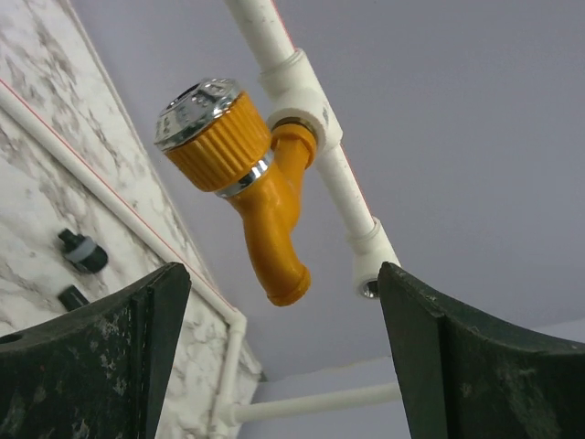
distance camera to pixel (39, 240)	43.4 cm
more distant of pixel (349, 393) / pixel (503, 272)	pixel (503, 272)
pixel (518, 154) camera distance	53.5 cm
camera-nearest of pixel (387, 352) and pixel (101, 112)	pixel (101, 112)
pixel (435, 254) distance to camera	62.3 cm
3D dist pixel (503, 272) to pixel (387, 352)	26.9 cm
